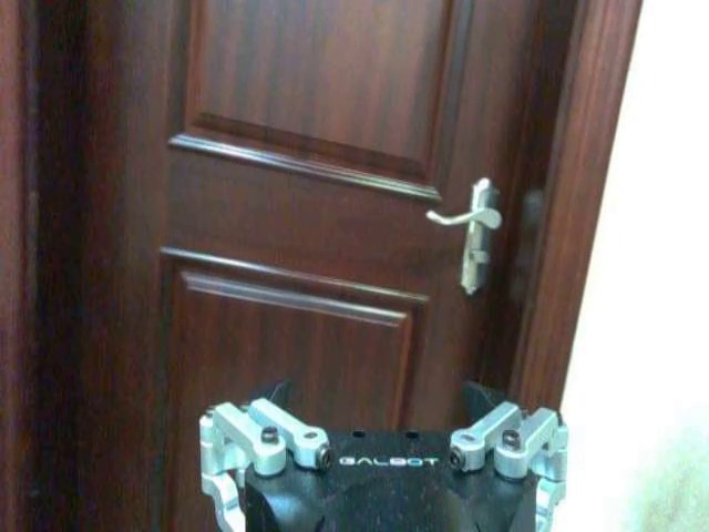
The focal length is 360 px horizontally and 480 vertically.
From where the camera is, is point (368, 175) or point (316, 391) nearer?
point (368, 175)

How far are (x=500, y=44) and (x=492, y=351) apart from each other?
0.384 m

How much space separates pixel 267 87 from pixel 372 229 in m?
0.243

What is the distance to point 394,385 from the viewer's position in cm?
66.0

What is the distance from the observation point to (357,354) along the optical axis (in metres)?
0.646

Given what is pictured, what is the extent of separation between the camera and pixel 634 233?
0.546 m

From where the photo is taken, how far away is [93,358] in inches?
24.26

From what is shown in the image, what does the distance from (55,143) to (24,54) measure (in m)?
0.086

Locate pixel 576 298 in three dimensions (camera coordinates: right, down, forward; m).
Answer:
(0.318, 0.031, 0.524)

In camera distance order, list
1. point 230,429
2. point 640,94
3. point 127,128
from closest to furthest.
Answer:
point 230,429
point 640,94
point 127,128

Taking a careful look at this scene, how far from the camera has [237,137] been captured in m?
0.584

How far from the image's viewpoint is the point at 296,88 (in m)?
0.581

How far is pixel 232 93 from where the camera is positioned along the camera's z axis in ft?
1.887

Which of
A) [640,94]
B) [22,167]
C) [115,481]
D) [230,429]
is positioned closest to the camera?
[230,429]

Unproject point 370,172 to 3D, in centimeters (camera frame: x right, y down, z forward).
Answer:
(2.0, -12.3, 60.5)

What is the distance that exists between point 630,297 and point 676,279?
75mm

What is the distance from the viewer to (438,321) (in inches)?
25.45

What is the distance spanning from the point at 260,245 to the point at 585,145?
0.505 metres

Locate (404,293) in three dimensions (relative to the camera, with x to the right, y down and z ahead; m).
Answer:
(0.081, 0.030, 0.635)

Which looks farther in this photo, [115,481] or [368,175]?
[115,481]

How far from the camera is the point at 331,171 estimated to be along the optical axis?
0.600m

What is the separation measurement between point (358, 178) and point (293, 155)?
4.38 inches
